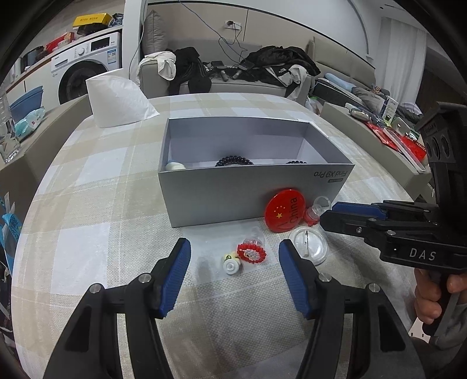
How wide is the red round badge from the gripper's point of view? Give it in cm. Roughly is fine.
approx. 4 centimetres
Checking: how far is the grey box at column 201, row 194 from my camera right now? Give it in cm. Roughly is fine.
approx. 13 centimetres
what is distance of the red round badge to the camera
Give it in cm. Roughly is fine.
approx. 15 centimetres
